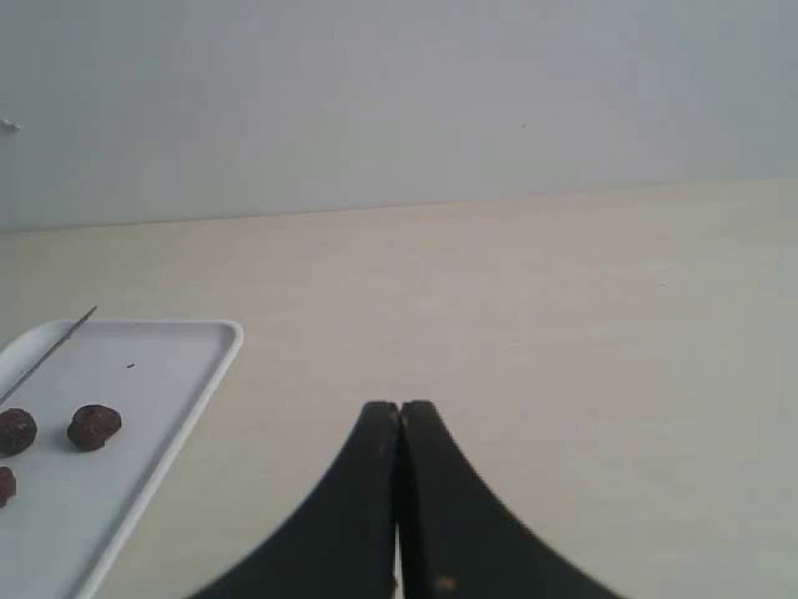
Input: Quick one: is the tray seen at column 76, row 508 leftward of the tool tip?
Output: Yes
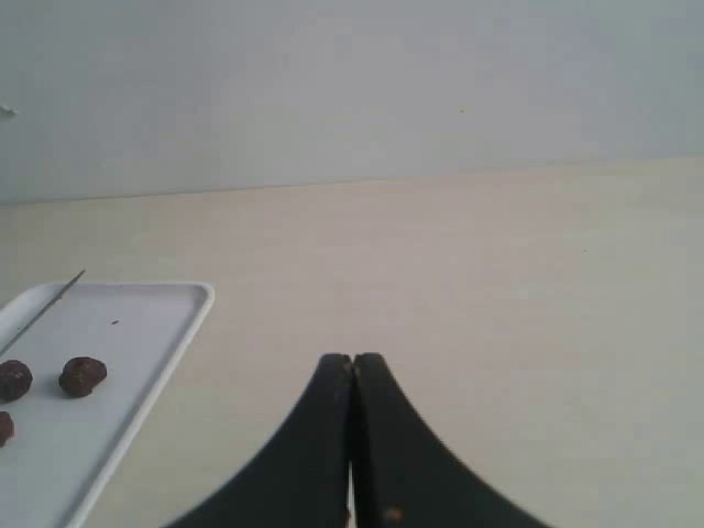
Input: Quick one: is the tray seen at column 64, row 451 leftward of the tool tip?
Output: Yes
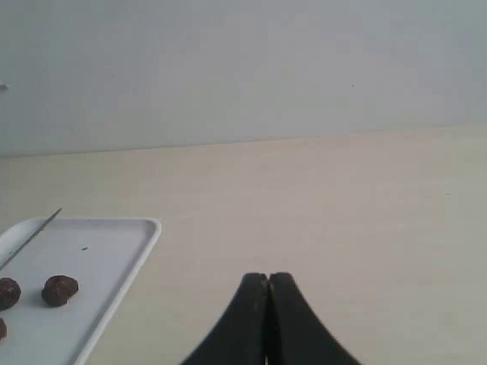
Input: Quick one: is the tray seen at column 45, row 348 leftward of the tool tip?
Output: Yes
